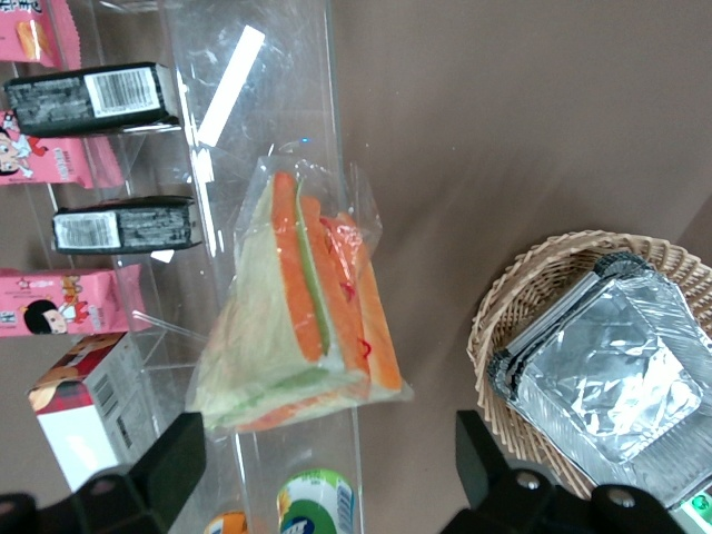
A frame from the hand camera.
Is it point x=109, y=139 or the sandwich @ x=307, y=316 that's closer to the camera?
the sandwich @ x=307, y=316
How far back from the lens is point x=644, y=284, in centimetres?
33.4 cm
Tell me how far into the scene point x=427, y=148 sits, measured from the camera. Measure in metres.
0.368 m
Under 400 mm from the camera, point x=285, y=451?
yes
